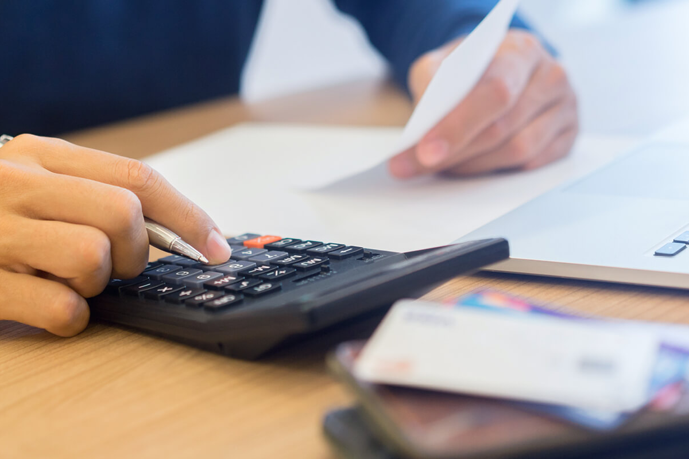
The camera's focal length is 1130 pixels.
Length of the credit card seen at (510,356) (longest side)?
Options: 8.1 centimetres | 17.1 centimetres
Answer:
8.1 centimetres
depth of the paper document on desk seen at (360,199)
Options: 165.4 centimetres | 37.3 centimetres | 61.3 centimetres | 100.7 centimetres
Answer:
61.3 centimetres
